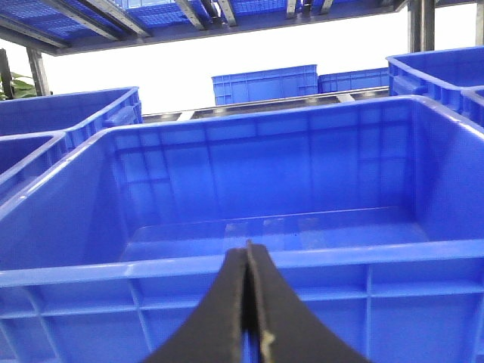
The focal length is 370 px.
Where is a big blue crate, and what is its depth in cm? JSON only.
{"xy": [295, 81], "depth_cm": 153.6}
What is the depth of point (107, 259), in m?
0.48
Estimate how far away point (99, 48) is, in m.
2.21
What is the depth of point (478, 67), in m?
0.77
